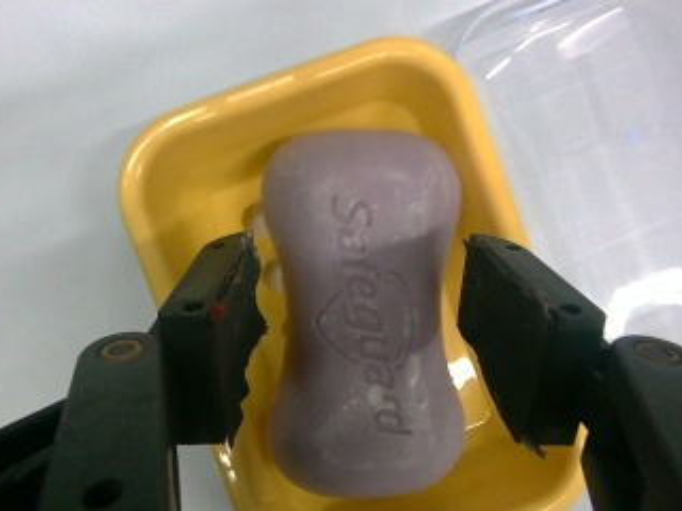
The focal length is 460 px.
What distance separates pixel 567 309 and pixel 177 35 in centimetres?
13.7

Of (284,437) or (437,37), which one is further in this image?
(437,37)

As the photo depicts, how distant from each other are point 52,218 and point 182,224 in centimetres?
4.7

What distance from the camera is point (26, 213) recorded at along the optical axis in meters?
0.141

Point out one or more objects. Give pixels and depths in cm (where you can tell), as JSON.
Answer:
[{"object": "mauve soap bar", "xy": [361, 352]}, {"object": "clear lid", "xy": [614, 139]}, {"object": "yellow soap dish", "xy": [188, 160], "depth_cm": 12.4}]

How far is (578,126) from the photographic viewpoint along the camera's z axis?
15.7 centimetres

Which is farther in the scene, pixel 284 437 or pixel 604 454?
pixel 284 437

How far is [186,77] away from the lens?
0.476 feet

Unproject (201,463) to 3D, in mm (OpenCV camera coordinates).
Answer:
(-45, 67, 147)

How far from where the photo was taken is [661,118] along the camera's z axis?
159 mm

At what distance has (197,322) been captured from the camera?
2.76 inches

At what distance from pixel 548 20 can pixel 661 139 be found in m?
0.055

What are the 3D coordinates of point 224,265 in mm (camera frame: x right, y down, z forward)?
(-22, 2, 87)

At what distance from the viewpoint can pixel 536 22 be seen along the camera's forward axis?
155 mm

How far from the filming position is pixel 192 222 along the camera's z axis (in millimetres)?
137

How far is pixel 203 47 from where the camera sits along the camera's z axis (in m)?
0.145

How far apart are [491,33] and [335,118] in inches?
2.45

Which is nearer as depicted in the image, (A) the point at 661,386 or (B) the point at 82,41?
(A) the point at 661,386
